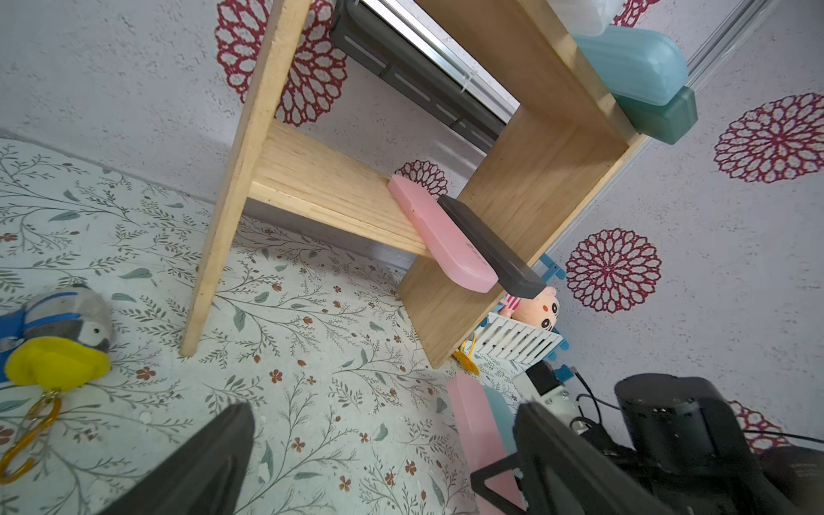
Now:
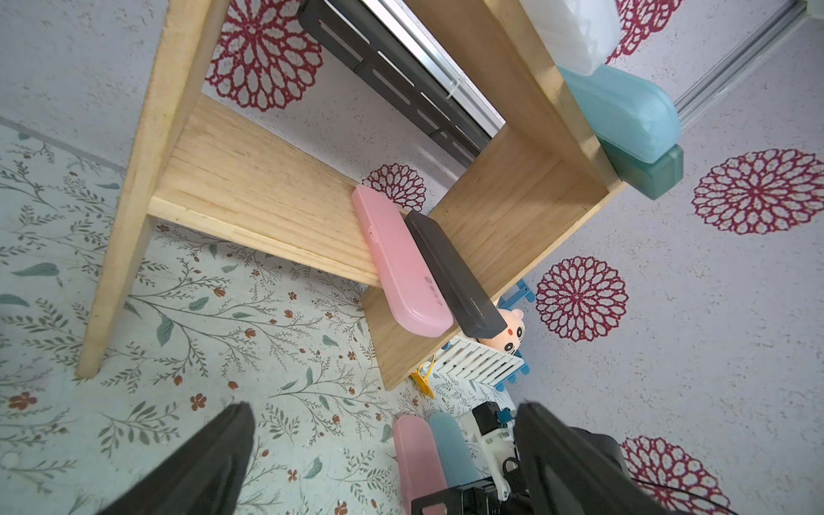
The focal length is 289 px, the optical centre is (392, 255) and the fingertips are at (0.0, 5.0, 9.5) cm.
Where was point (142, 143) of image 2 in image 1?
[250, 135]
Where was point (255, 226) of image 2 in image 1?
[325, 204]
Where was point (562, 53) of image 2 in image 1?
[574, 20]
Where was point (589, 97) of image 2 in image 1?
[601, 56]
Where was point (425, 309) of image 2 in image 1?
[474, 266]
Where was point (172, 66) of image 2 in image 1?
[276, 71]
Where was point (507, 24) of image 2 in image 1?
[524, 2]
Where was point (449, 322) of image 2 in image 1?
[495, 279]
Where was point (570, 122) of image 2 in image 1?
[586, 83]
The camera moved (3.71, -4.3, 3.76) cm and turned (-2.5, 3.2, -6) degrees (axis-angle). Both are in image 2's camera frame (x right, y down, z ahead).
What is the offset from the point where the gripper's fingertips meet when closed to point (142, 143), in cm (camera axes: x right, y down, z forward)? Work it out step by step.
Match in image 1: (250, 135)
Lens distortion: small
With the camera's turn undone = (250, 135) rotated by (2.5, -3.2, 6) degrees = (241, 100)
Shift in x = 241 - 142 = 99 px
Pixels from centre = 241 - 392 = -151 px
Depth = (focal length · move right - pixels from centre · move ahead) / shift = (289 · 3.71 - (-151) · 3.76) / 99 = (1072.19 - (-567.76)) / 99 = 1639.95 / 99 = 16.6 cm
Right of the camera ≈ -14.3 cm
Down from the camera ≈ -6.1 cm
From the fingertips = (right, down, depth) - fingertips = (-14.3, -6.1, 16.6) - (0.0, 5.0, 9.5) = (-14.3, -11.1, 7.1) cm
Would closing now pinch that exact spot? no
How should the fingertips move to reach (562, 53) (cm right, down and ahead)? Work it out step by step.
Match in image 1: (574, 20)
Lens distortion: small, but non-square pixels can throw off triangulation
Depth by eye ≈ 17.5 cm
Right of the camera ≈ 10.4 cm
Down from the camera ≈ -11.5 cm
From the fingertips = (right, down, depth) - fingertips = (10.4, -11.5, 17.5) - (0.0, 5.0, 9.5) = (10.4, -16.5, 8.0) cm
Would closing now pinch that exact spot? no
